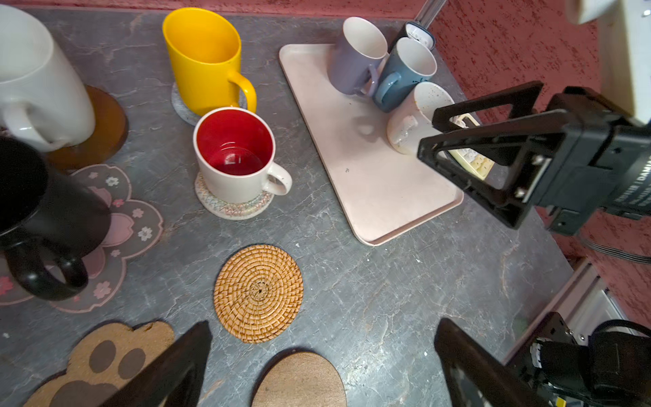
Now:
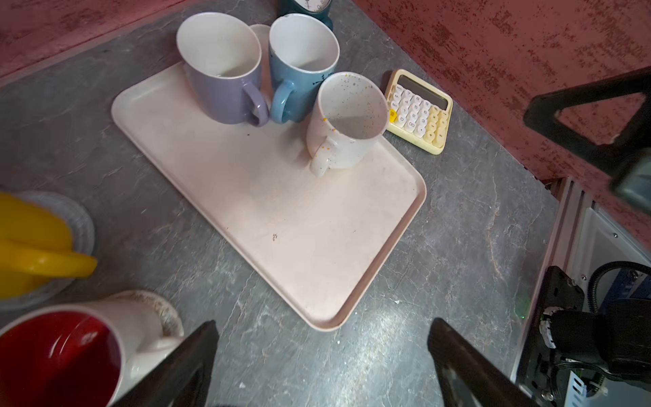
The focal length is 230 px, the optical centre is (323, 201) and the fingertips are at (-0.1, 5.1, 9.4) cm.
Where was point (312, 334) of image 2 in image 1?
[352, 243]
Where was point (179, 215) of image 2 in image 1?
[293, 126]
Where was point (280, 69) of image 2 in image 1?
[395, 64]
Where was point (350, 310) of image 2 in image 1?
[382, 241]
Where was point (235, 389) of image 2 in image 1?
[292, 244]
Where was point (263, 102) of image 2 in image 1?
[376, 81]
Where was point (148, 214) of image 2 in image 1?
[276, 116]
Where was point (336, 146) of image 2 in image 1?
[414, 124]
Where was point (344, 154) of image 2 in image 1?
[415, 136]
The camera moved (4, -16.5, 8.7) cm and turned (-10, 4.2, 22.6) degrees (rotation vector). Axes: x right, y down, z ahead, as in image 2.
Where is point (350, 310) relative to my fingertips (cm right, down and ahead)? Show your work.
Same point in image 1: (382, 241)
Lens distortion: small
Without the rotation = (382, 241) rotated by (10, -4.2, -22.6) degrees = (367, 179)
Shift in y = 179 - 310 = -131 px
Pixels from centre = 179 - 201 = -22 px
Depth = (focal length * move down - pixels from centre * move ahead) / shift = (230 * (-16.5) - (-22) * 8.7) / (-131) = (-3795 - (-191.4)) / (-131) = -3603.6 / (-131) = 27.5 cm
Right of the camera ~ 3.2 cm
Down from the camera ~ 12.2 cm
Offset = (right, down, depth) - fingertips = (3.2, 12.2, 27.5) - (-0.1, 5.1, 9.4) = (3.3, 7.1, 18.1) cm
Between the fingers? no
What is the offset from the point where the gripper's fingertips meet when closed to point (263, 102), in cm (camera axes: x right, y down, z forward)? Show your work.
Same point in image 1: (376, 81)
Lens distortion: small
Without the rotation = (376, 81) rotated by (10, -4.2, -22.6) degrees = (300, 16)
Shift in y = 16 - 102 = -86 px
Pixels from centre = 16 - 201 = -185 px
Depth = (focal length * move down - pixels from centre * move ahead) / shift = (230 * (-16.5) - (-185) * 8.7) / (-86) = (-3795 - (-1609.5)) / (-86) = -2185.5 / (-86) = 25.4 cm
Right of the camera ~ -6.7 cm
Down from the camera ~ -10.3 cm
Offset = (right, down, depth) - fingertips = (-6.7, -10.3, 25.4) - (-0.1, 5.1, 9.4) = (-6.6, -15.4, 16.0) cm
Between the fingers? no
